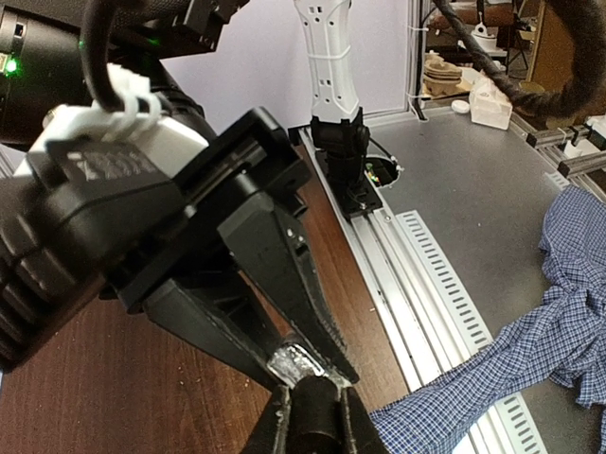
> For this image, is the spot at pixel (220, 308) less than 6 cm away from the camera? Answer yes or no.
no
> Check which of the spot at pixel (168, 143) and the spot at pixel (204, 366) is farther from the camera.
spot at pixel (204, 366)
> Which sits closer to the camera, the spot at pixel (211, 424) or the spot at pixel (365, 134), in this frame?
spot at pixel (211, 424)
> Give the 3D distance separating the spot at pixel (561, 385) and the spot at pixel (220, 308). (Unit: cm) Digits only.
42.3
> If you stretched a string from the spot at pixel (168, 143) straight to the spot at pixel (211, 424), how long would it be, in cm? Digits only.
36.1
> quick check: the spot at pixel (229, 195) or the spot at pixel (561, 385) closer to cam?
spot at pixel (229, 195)
